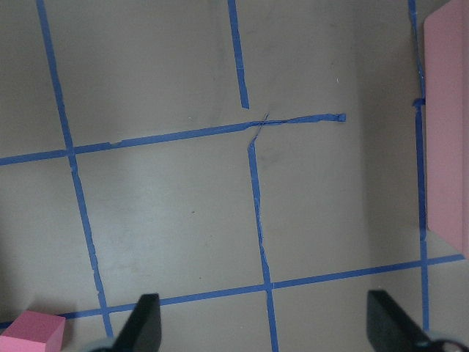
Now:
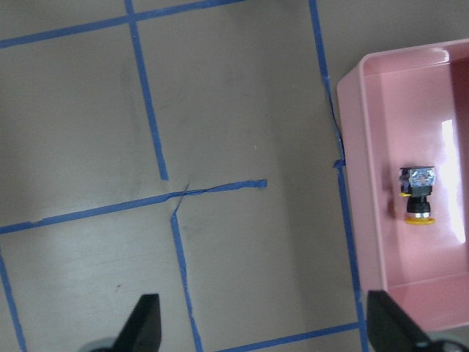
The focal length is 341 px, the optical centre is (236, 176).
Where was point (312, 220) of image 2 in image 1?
[387, 157]
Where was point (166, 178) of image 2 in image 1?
[247, 106]
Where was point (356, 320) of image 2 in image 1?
[419, 258]
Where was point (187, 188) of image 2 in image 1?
[266, 118]
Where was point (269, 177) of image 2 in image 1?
[348, 112]
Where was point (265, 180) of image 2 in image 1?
[344, 115]
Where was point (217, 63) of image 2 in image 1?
out of view
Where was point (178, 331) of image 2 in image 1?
[247, 259]
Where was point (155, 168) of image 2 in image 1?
[237, 95]
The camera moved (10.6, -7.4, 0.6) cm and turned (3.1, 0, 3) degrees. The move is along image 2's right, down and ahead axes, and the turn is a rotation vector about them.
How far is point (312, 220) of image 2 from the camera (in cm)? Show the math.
Same point in image 1: (387, 157)
Lens distortion: small
Without the rotation = (387, 157) rotated by (-3.1, 0, -3) degrees = (386, 168)
Parallax in x = 386 - 312 = 74 px
Pixels from centre = 386 - 236 = 150 px
Depth = (focal length × move right - pixels from centre × move ahead) / parallax = (341 × 10.6 - 150 × 0.6) / 74 = (3614.6 - 90) / 74 = 3524.6 / 74 = 47.6 cm
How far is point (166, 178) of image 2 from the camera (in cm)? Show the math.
Same point in image 1: (247, 106)
Lens distortion: small
Without the rotation = (247, 106) rotated by (-3.1, 0, -3) degrees = (244, 125)
Parallax in x = 244 - 166 = 78 px
Pixels from centre = 244 - 236 = 8 px
Depth = (focal length × move right - pixels from centre × move ahead) / parallax = (341 × 10.6 - 8 × 0.6) / 78 = (3614.6 - 4.8) / 78 = 3609.8 / 78 = 46.3 cm
